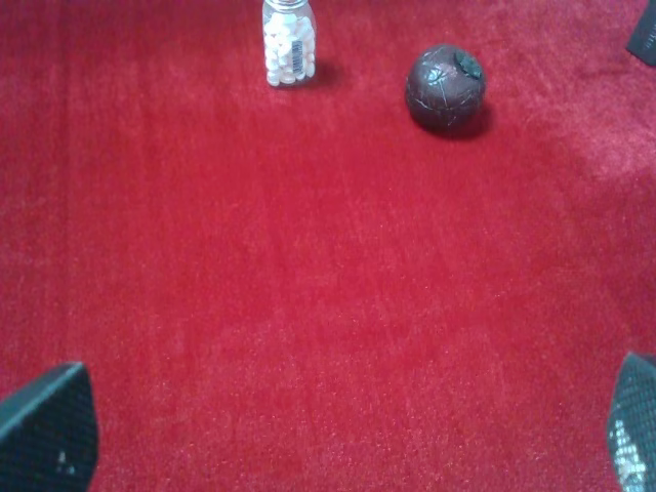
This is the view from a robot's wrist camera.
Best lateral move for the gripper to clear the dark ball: left.
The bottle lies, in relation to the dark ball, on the left side of it in the image.
